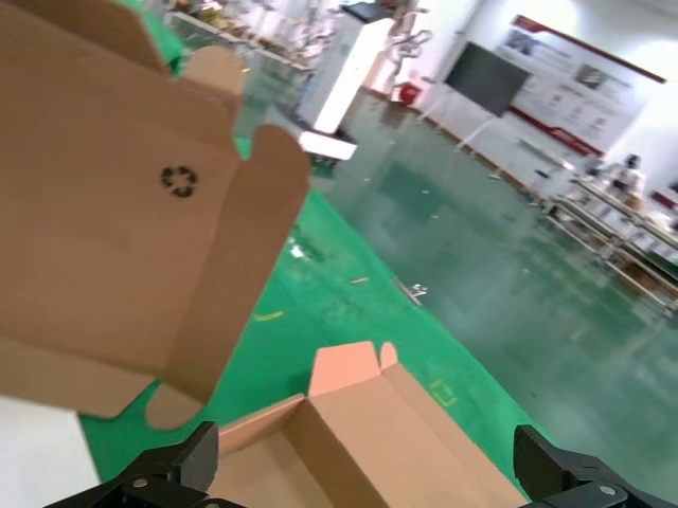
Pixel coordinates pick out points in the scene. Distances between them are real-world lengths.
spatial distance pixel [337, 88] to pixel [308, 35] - 2.61 meters
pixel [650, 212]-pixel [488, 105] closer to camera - pixel [650, 212]
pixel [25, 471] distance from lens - 0.29 meters
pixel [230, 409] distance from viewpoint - 0.41 meters
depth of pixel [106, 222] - 0.30 meters
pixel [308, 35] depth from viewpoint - 5.10 meters
